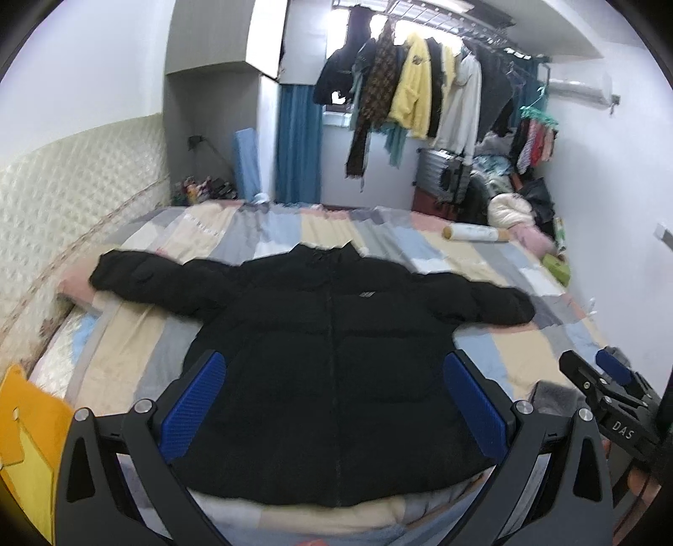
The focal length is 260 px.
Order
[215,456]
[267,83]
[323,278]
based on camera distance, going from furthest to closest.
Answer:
1. [267,83]
2. [323,278]
3. [215,456]

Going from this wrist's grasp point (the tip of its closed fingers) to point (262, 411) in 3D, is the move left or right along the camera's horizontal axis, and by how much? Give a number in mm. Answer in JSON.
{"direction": "left", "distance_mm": 111}

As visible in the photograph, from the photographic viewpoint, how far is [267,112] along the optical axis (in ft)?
4.84

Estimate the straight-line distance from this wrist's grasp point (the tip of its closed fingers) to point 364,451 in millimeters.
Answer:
285

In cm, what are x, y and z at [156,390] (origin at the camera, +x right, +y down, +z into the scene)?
(-34.0, 22.0, 37.5)

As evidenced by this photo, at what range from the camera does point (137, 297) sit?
1.598 ft

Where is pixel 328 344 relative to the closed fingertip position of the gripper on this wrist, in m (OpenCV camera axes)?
(-0.009, 0.098, 0.364)

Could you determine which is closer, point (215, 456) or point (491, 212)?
point (215, 456)

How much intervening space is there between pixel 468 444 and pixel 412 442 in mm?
99

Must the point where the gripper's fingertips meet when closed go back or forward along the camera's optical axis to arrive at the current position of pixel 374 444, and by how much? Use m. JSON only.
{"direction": "forward", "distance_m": 0.188}

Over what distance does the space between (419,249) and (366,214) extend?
0.31 metres

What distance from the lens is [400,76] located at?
108.1cm

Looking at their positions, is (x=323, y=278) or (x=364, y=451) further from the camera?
(x=323, y=278)

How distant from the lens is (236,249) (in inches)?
31.76

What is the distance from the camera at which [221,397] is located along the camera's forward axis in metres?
0.37

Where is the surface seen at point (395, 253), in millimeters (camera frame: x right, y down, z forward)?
(215, -80, 878)

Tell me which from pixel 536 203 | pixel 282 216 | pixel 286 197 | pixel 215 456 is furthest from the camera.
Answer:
pixel 286 197

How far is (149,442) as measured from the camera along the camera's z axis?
0.152 feet

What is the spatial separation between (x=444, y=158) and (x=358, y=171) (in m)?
0.83

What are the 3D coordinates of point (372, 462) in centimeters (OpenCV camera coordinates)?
(5.6, 26.4, 29.5)

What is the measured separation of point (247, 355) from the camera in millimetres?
449

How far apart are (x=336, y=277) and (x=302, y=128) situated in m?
1.83

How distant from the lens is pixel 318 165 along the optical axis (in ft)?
7.26

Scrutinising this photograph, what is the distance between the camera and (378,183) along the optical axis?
2.42 meters

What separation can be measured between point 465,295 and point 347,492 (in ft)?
1.75

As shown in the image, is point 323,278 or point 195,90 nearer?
point 323,278

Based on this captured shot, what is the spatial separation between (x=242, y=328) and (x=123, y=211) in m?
0.80
